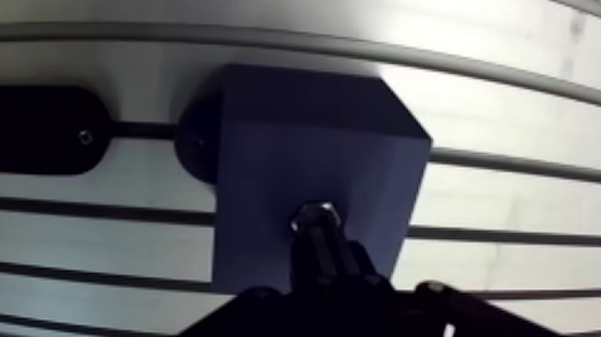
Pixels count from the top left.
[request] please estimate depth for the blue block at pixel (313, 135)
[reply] about 16.2 centimeters
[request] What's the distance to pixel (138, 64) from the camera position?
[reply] about 21.2 centimeters
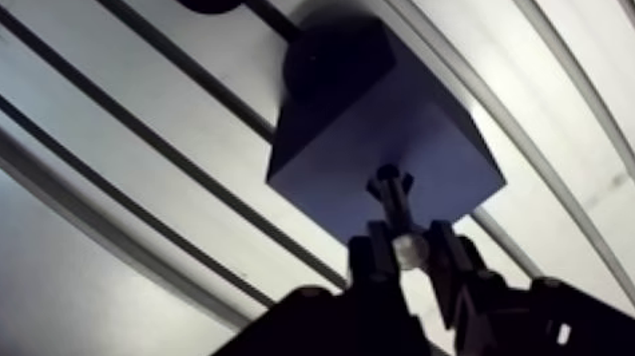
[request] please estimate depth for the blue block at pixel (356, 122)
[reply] about 20.0 centimeters
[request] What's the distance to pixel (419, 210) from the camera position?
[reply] about 22.2 centimeters
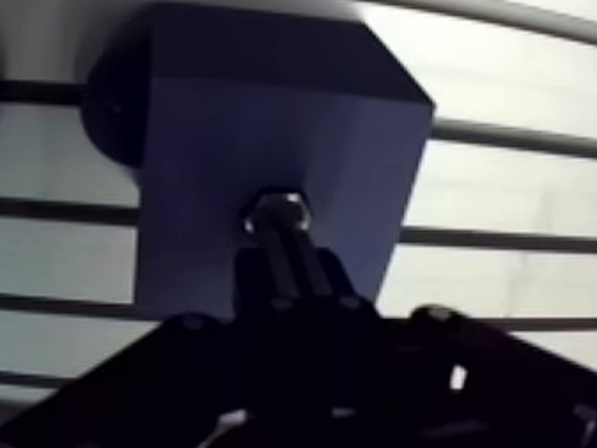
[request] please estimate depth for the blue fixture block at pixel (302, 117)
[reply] about 17.1 centimeters
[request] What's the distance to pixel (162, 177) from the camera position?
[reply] about 17.3 centimeters
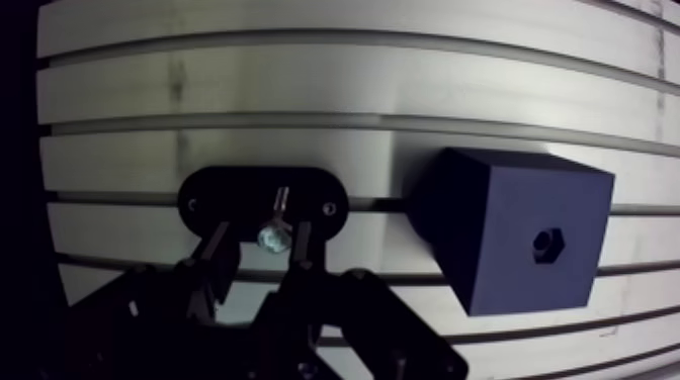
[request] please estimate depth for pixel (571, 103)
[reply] about 21.7 centimeters
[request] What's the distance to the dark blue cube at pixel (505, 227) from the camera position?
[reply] about 16.4 centimeters
